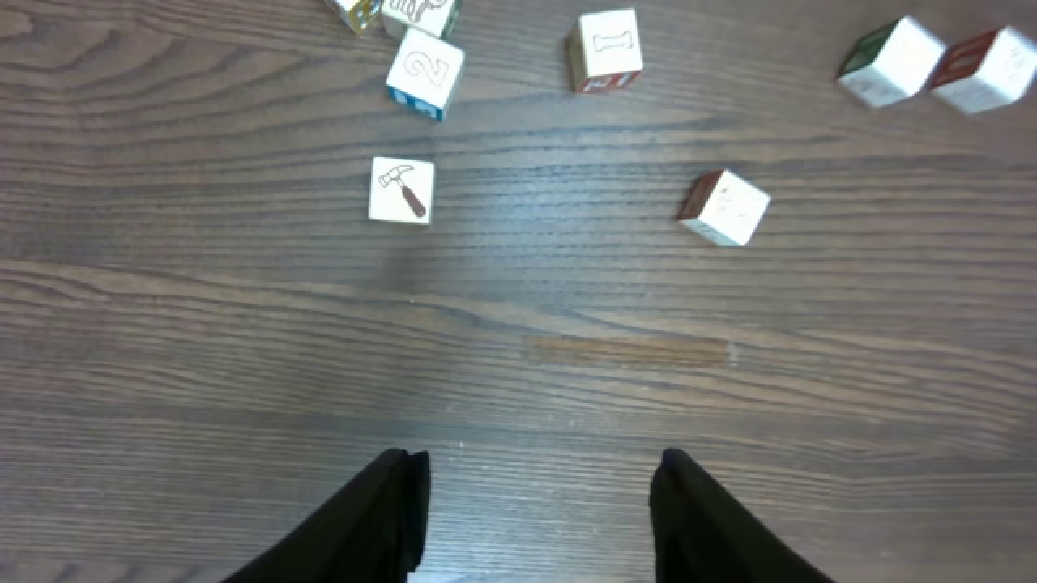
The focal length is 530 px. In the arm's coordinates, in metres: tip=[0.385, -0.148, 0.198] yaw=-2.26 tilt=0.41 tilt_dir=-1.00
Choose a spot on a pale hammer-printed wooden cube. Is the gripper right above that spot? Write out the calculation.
Pale hammer-printed wooden cube: at (399, 191)
Spot straight below the gripper: (469, 329)
Gap right in the image ≈ -0.036 m
Gap up in the image ≈ 0.072 m
Image right, in the arm's axes = (cos(yaw), sin(yaw)) = (cos(-2.26), sin(-2.26)) = (-0.636, -0.772)
Image up, in the arm's axes = (-sin(yaw), cos(yaw)) = (0.772, -0.636)
Move = gap right × image right + gap up × image up = -0.036 × (-0.636, -0.772) + 0.072 × (0.772, -0.636) = (0.078, -0.018) m
Target = tip + move = (0.385, -0.148) + (0.078, -0.018) = (0.463, -0.166) m
Distance to move = √(0.078² + (-0.018)²) = 0.080 m
Lined up (within 0.02 m)? 0.080 ≥ 0.02, so no
